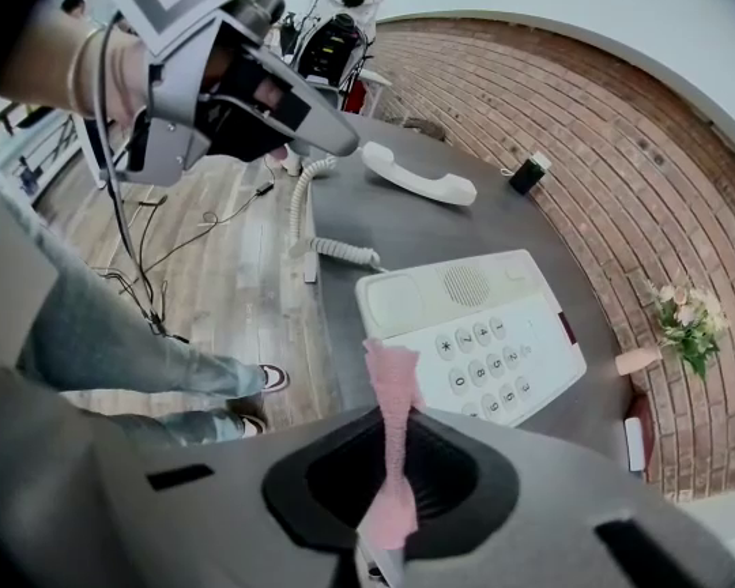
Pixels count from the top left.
Q1. Find the distance between the pink cloth at pixel 394,395 and the camera. I need it in cm.
A1. The pink cloth at pixel 394,395 sits about 9.5 centimeters away.

Q2. Please compare point 451,354 and point 489,139 and say which is nearer to the camera.
A2. Point 451,354 is nearer the lens.

Q3. Camera distance of point 296,437, in cm?
A3. It's about 7.1 centimeters away.

Q4. what depth is point 447,274 at
I need it in cm.
A4. It's 18.1 centimeters away.

Q5. How far is point 466,230 from point 460,306, in cm?
A5. ~20.5 centimeters

Q6. Judging by depth only, is point 293,436 nearer to the viewer than point 466,230? True or false?
A6. True.

